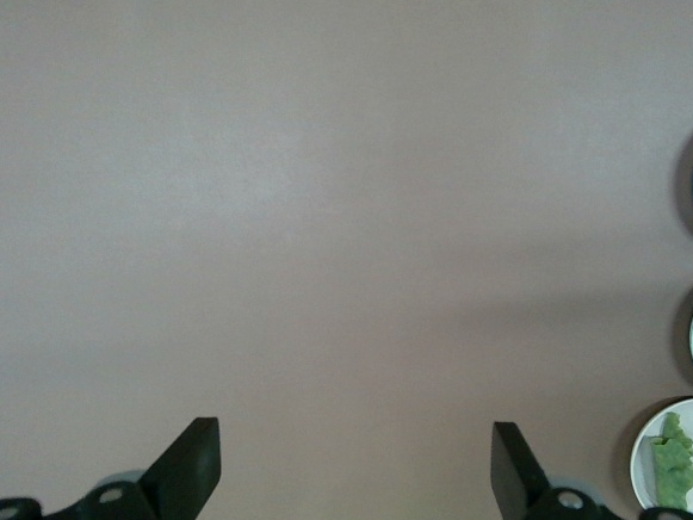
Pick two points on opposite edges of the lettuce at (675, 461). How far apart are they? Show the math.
True size ≈ 5.3 cm
Edges: (653, 464), (692, 459)
Size in pixels = √((692 - 653)² + (464 - 459)²) = 39 px
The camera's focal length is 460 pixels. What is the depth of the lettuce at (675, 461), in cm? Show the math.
Depth = focal length · true size / size in pixels = 460 · 5.3 / 39 = 62.5 cm
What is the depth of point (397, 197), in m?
0.612
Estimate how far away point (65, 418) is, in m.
0.658
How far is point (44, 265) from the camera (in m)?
0.627
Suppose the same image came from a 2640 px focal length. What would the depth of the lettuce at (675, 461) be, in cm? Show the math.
Depth = focal length · true size / size in pixels = 2640 · 5.3 / 39 = 358.8 cm
